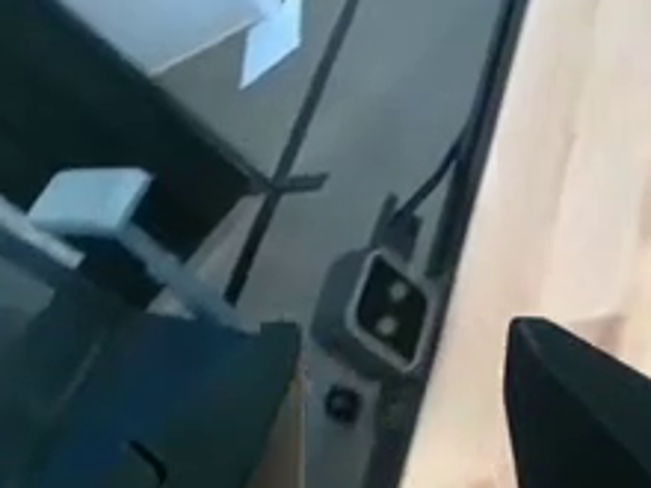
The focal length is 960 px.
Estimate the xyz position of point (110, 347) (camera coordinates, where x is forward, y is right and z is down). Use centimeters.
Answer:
(157.6, -34.9, 16.7)

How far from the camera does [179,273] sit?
1.473 m

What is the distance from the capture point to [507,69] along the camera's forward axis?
1.762 feet

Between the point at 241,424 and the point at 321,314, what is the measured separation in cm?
34.7

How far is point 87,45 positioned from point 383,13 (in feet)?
2.833

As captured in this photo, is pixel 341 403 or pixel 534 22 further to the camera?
pixel 341 403

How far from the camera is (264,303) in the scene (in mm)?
2215

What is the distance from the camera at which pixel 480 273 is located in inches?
17.82

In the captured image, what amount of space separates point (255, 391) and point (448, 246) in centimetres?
39.7

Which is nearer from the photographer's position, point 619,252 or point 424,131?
point 619,252

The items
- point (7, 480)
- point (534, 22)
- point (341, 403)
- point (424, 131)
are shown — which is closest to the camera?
point (534, 22)

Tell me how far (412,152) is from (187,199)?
0.659 metres

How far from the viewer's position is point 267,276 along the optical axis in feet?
7.466

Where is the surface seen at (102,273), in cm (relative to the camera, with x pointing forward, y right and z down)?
(163.7, -37.9, 4.8)

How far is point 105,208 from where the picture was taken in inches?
49.49

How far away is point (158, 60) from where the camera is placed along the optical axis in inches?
132.22

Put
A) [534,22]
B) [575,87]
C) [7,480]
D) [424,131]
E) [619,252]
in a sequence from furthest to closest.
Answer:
1. [424,131]
2. [7,480]
3. [534,22]
4. [575,87]
5. [619,252]

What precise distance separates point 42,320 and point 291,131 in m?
1.225

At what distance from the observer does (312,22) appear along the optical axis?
2.997 m

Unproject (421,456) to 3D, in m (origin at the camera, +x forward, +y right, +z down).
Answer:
(0.412, 0.041, 0.090)

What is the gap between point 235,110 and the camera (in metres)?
2.989

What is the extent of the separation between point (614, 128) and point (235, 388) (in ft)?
1.301

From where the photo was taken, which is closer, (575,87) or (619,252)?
(619,252)
